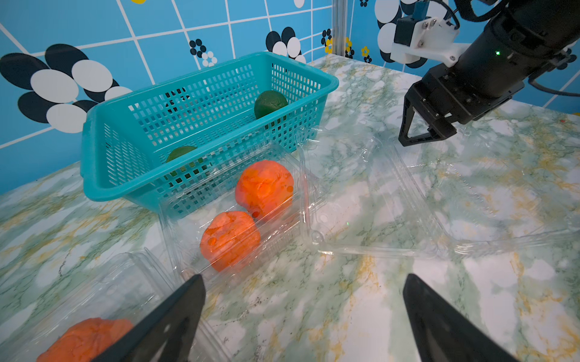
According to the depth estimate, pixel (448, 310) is 7.2 centimetres from the camera.
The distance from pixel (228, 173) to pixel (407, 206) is 26.0 centimetres.
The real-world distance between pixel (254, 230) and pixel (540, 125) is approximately 53.5 centimetres.
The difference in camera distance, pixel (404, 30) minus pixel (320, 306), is 3.5 centimetres.
